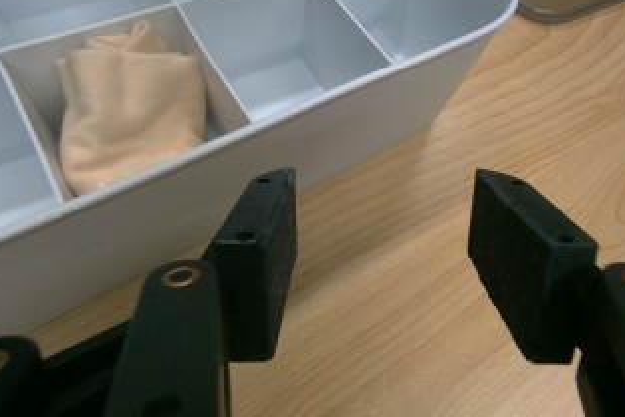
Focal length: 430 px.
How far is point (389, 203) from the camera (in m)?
0.206
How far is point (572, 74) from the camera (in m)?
0.272
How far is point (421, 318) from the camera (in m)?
0.182
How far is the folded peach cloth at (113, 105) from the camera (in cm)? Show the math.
Physical size: about 5.3 cm
Edge pixels: (61, 126), (201, 70)
Apparent size = sqrt((201 - 61)^2 + (126 - 70)^2) = 151 px
Distance = focal length * physical size / apparent size = 430 * 5.3 / 151 = 15.1 cm
